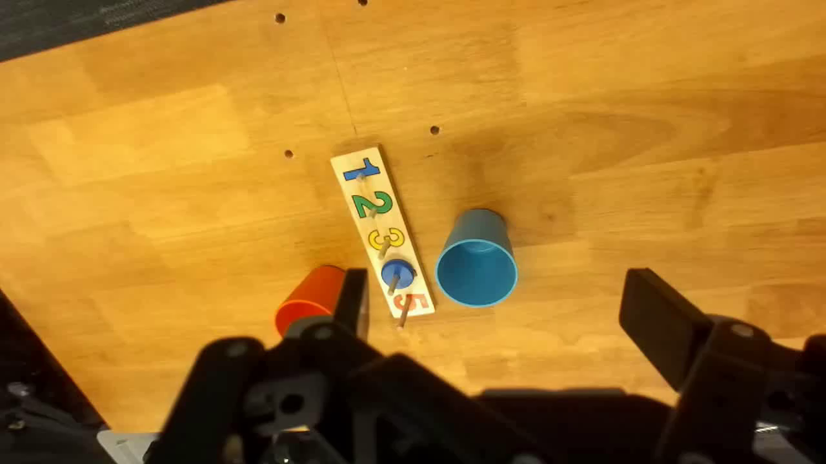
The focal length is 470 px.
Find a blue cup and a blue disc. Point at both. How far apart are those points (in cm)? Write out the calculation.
Blue cup: pixel (477, 272), depth: about 50.0 cm
Blue disc: pixel (397, 266), depth: about 53.4 cm
Gap in the image plane: about 8.7 cm
Depth gap = 53.4 - 50.0 = 3.4 cm
Distance = sqrt(gap in the image plane^2 + depth gap^2) = sqrt(8.7^2 + 3.4^2) = 9.3 cm
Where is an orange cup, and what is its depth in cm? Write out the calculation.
Pixel: (311, 301)
Opposite edges: (281, 335), (342, 270)
Apparent size = sqrt((342 - 281)^2 + (335 - 270)^2) = 89 px
True size: about 10.0 cm
Depth = focal length * true size / apparent size = 470 * 10.0 / 89 = 52.8 cm
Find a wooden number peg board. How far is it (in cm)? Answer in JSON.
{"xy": [359, 168], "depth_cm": 48.8}
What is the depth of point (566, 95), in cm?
42.7
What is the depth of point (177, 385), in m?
0.752
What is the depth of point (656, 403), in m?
0.094
